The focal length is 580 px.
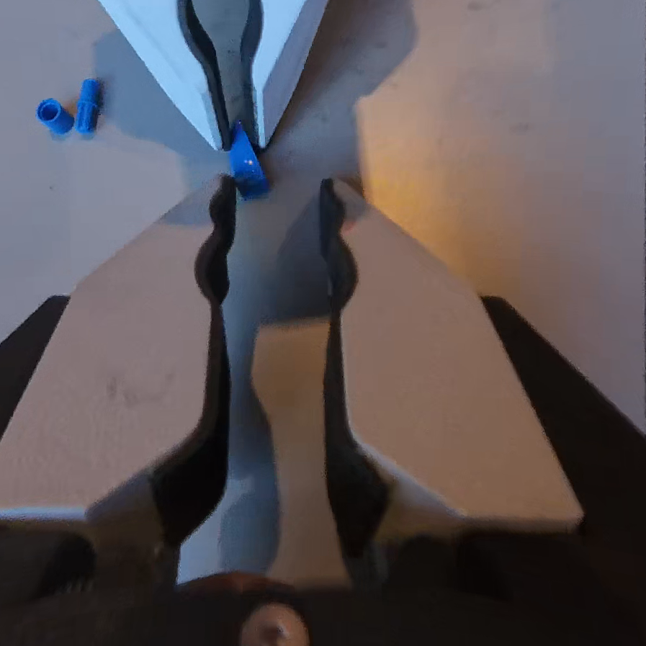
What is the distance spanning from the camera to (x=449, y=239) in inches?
5.88

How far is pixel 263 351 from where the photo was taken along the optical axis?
0.491 ft

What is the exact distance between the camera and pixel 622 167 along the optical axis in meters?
0.15

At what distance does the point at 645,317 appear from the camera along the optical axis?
145 millimetres

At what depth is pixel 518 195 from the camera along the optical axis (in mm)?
149

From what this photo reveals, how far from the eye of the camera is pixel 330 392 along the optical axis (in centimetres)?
8.1

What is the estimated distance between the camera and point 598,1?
15.2cm

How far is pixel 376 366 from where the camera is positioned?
8.4 centimetres

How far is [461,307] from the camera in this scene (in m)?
0.09

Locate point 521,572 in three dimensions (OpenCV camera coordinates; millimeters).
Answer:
(20, 24, 65)
